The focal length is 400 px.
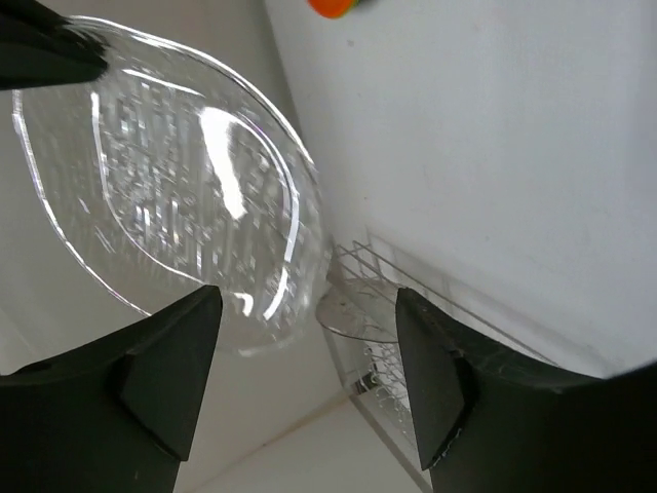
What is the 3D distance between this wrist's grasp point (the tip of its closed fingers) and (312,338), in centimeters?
73.5

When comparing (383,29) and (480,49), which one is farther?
(383,29)

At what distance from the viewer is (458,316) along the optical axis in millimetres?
489

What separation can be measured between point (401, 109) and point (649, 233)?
0.243 m

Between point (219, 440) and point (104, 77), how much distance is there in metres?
0.833

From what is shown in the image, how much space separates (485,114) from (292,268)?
23.8 cm

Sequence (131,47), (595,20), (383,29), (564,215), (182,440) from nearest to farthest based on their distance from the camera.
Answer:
(182,440) → (131,47) → (595,20) → (564,215) → (383,29)

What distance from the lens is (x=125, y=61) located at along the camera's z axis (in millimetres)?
154

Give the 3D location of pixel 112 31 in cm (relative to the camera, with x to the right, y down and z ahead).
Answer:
(-7.4, -7.8, 14.2)

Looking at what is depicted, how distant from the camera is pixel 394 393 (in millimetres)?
859

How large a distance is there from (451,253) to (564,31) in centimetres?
24.6

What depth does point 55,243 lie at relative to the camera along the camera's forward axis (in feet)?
1.916

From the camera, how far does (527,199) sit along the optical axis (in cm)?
31.7

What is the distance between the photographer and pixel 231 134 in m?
0.164

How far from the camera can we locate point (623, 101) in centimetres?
22.6

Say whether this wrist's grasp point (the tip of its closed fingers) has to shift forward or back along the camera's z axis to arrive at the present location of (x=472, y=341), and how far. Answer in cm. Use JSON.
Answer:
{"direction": "back", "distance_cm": 5.9}

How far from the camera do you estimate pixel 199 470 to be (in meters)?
0.845

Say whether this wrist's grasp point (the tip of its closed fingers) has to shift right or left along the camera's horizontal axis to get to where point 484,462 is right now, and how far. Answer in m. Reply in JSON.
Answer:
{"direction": "right", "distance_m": 0.034}

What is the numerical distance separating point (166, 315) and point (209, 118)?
0.303ft

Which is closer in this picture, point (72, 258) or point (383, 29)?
point (383, 29)

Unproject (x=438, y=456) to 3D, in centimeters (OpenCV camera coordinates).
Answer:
(2.8, 4.8, 9.3)

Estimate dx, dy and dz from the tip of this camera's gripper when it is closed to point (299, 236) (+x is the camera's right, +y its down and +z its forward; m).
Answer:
(-0.003, -0.022, 0.007)

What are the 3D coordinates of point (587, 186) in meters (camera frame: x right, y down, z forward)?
(0.179, -0.043, 0.267)

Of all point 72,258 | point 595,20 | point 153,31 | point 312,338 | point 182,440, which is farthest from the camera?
point 312,338

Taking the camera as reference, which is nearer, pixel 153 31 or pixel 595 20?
pixel 595 20

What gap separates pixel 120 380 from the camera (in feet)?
0.258

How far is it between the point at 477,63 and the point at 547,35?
0.060 m
